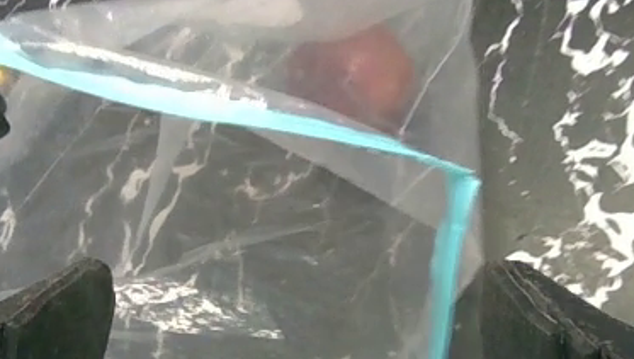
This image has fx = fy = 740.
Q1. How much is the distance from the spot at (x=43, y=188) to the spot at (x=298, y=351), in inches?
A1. 7.4 in

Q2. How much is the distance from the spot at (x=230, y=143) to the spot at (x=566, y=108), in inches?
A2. 6.9 in

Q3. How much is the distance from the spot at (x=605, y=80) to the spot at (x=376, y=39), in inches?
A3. 4.5 in

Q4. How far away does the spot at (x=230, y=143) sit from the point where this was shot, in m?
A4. 0.406 m

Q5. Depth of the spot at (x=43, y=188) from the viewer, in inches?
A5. 17.3 in

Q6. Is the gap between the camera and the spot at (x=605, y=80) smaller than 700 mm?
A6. yes

